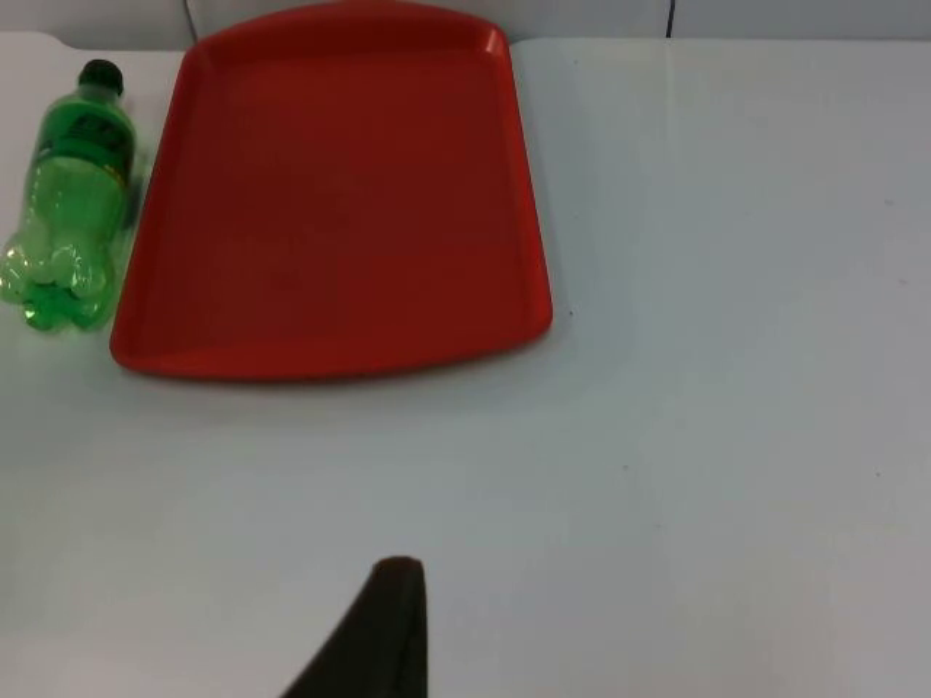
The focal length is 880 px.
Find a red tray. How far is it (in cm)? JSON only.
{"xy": [338, 226], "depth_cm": 58.3}
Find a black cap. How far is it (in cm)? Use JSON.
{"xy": [102, 73], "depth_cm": 64.4}
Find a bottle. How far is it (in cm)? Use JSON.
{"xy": [56, 262], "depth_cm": 50.7}
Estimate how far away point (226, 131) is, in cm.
65.4
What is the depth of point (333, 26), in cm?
70.5
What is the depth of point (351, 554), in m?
0.430
